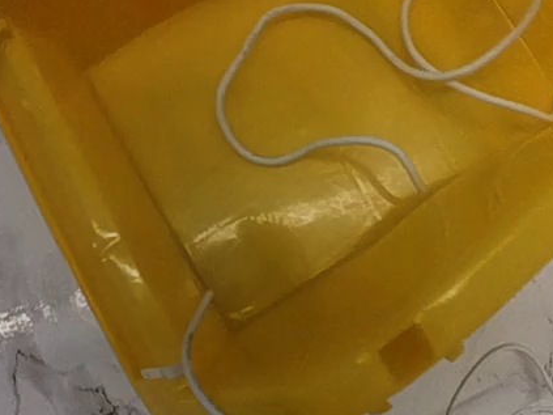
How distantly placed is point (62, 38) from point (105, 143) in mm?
35

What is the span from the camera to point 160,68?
0.139m

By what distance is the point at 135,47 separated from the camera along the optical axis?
139 millimetres

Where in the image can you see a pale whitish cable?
(275, 160)

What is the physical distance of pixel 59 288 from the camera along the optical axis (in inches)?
5.30

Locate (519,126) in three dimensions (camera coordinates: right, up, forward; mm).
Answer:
(84, 29, 140)

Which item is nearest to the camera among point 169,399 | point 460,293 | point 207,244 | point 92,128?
point 460,293

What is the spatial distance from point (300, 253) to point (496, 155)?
0.242 ft

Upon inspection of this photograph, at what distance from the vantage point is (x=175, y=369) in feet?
0.299

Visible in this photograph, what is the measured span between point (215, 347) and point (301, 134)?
0.227ft

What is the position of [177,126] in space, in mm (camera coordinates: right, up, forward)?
(-31, 25, 138)

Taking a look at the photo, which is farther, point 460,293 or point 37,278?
point 37,278

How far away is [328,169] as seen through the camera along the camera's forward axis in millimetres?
137

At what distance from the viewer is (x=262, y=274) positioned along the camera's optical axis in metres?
0.134

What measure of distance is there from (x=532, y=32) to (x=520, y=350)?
0.113 meters

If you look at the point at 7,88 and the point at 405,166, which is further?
the point at 405,166

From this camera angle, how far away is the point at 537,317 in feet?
0.453

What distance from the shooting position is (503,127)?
0.140 metres
